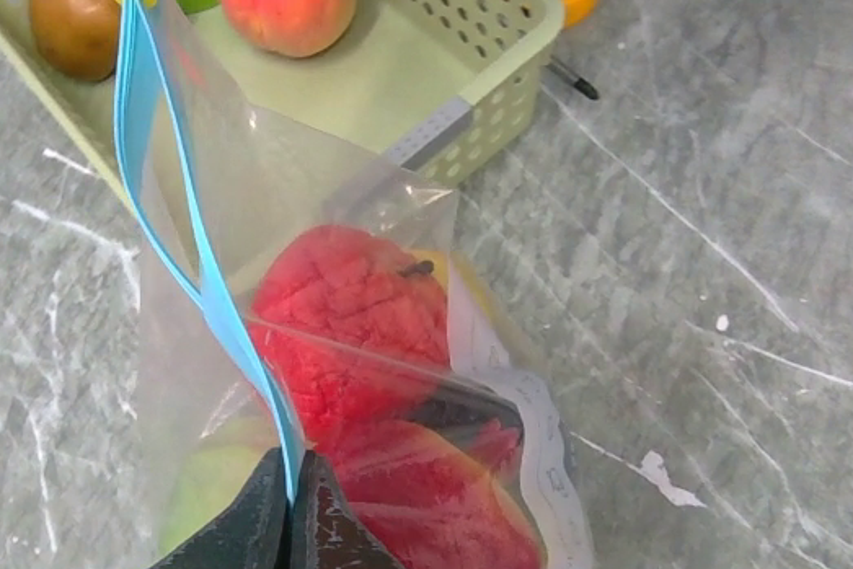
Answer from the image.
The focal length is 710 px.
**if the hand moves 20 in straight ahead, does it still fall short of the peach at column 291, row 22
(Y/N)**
N

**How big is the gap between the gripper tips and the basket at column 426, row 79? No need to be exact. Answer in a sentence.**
The distance from the fingertips to the basket is 13 in.

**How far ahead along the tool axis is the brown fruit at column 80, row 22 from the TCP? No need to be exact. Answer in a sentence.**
The approach depth from the fingertips to the brown fruit at column 80, row 22 is about 13 in.

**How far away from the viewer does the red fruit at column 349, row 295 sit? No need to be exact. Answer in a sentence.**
The distance from the camera to the red fruit at column 349, row 295 is 8 in.

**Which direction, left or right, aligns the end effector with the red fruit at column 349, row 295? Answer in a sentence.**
The side of the gripper that the red fruit at column 349, row 295 is on is the right.

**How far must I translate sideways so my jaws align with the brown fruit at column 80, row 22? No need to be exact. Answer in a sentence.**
Laterally, the brown fruit at column 80, row 22 lies away from the gripper tips by 6 in left.

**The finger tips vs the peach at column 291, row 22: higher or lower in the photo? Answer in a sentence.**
The finger tips are lower in the photo.

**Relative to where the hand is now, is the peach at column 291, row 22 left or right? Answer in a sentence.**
To grasp the peach at column 291, row 22, the jaws have to slide left.

